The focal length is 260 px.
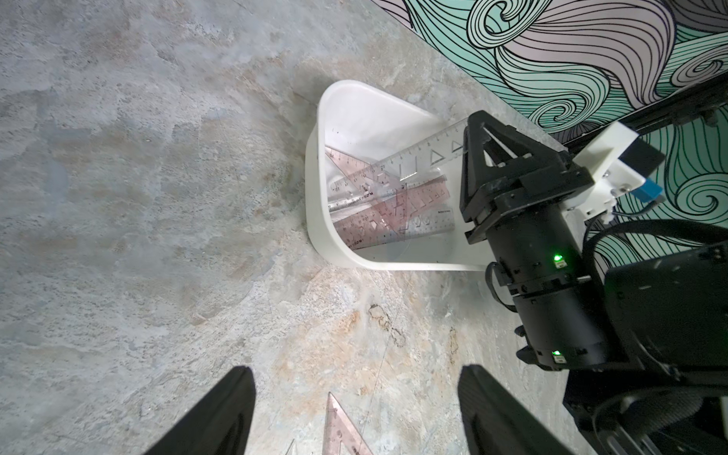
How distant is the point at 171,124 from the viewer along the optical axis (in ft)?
0.672

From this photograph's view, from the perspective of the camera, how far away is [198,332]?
182 millimetres

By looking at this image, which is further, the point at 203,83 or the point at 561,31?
the point at 561,31

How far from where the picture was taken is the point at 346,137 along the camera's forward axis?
294mm

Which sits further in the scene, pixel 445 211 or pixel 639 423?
pixel 445 211

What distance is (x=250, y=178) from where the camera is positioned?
22.9cm

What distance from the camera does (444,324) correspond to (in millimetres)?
319

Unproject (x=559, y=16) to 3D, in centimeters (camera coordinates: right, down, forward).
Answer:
(33.9, -34.2, 46.5)

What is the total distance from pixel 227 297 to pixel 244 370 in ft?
0.415

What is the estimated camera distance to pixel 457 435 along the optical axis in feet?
0.954

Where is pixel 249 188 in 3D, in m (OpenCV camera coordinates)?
(-0.101, -0.031, 0.227)

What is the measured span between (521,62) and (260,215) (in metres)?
0.599

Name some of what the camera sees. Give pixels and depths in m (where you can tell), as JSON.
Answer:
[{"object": "clear ruler", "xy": [412, 155]}, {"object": "pinkish rulers", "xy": [392, 220], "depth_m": 0.304}]

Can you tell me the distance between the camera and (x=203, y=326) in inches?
7.28

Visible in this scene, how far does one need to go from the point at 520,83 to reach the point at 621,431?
2.000ft

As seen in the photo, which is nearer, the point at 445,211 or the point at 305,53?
the point at 305,53

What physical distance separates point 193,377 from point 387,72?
1.284ft

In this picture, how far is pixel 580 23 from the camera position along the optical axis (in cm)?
47.5
